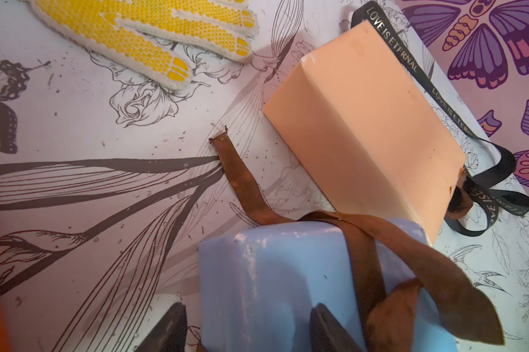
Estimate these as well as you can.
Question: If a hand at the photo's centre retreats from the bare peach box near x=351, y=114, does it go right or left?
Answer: left

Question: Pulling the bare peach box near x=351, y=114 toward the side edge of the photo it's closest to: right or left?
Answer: right

